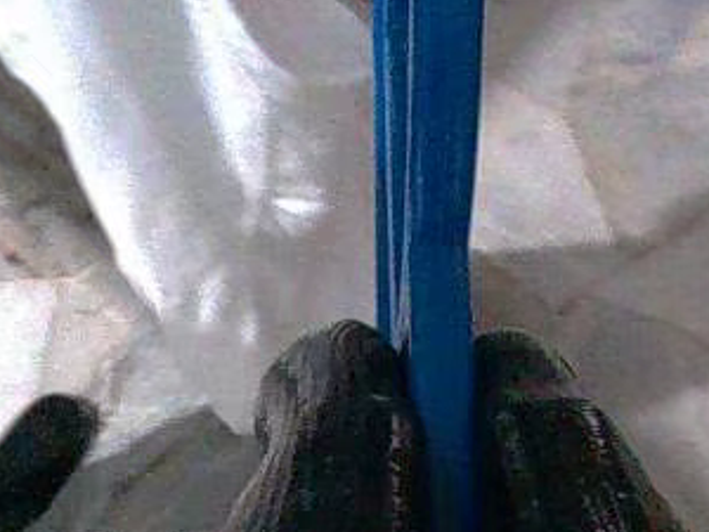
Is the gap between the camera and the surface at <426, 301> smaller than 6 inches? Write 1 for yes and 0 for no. 1
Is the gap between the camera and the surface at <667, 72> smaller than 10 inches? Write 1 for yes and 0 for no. 0
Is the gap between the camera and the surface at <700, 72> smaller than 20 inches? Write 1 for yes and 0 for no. 0
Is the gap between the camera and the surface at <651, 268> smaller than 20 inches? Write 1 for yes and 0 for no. 0
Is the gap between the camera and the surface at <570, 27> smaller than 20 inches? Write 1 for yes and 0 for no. 0
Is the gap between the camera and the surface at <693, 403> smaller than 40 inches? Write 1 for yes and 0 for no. 1
